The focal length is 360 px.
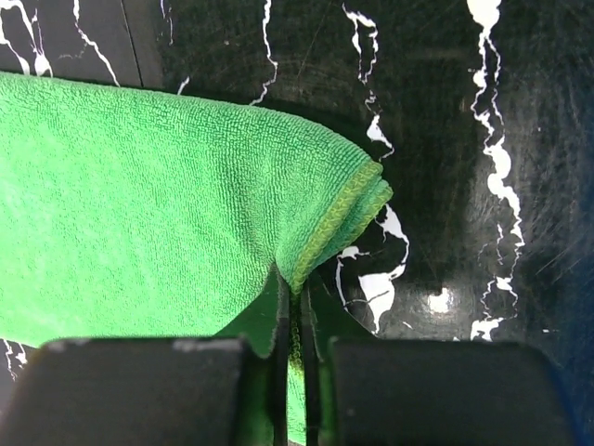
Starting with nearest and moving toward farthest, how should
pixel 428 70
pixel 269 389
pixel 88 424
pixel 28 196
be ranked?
1. pixel 88 424
2. pixel 269 389
3. pixel 428 70
4. pixel 28 196

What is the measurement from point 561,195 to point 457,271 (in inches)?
1.64

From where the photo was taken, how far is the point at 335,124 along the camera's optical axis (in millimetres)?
129

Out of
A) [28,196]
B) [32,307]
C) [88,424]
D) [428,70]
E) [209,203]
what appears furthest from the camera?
[32,307]

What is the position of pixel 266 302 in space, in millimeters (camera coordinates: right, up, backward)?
(-10, -21, -103)

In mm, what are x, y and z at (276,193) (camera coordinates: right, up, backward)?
(-9, 12, -130)

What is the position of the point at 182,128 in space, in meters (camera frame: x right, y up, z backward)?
(-0.043, 0.036, -0.132)

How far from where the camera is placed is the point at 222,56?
13.2 cm

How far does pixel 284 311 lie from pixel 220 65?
0.307ft

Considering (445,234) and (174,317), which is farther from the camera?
(174,317)

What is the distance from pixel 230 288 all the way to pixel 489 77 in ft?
0.395

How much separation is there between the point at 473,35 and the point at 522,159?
0.041 m

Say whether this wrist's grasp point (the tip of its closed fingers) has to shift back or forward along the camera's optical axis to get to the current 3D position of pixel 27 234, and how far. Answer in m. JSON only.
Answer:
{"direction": "forward", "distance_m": 0.029}

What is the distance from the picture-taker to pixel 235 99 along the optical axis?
0.136 meters

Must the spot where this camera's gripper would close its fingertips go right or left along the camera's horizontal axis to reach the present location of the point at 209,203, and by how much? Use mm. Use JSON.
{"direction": "left", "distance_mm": 34}

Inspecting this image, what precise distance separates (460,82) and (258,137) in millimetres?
68

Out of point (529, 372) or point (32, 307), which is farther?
point (32, 307)

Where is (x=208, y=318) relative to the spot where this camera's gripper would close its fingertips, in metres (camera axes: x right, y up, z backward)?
(-0.039, -0.021, -0.013)

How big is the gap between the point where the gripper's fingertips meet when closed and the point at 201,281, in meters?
0.041

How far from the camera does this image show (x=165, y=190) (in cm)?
14.6

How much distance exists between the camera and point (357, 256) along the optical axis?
0.471ft

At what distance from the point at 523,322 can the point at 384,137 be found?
86 mm

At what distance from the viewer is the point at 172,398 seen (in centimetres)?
3.1

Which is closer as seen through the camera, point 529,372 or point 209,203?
point 529,372

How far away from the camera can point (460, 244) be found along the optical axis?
131 millimetres

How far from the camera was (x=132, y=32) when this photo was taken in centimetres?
13.9

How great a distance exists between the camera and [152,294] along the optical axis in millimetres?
168
